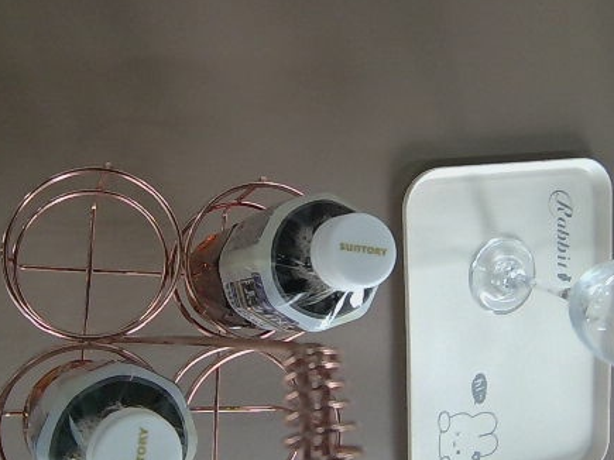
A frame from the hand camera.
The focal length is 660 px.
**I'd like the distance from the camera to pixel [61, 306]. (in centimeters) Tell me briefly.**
Pixel [61, 306] appears at a camera distance of 47.3 centimeters.

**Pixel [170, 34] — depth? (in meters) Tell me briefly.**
Measured from the camera, pixel [170, 34] is 0.479 meters away.

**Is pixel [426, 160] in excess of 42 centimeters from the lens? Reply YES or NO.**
YES

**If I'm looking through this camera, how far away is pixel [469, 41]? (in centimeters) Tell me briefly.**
In camera coordinates, pixel [469, 41] has a depth of 57.6 centimeters.

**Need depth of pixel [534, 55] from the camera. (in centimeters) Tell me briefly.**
The camera sees pixel [534, 55] at a depth of 60.3 centimeters.

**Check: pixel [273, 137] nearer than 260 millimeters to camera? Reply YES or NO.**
NO

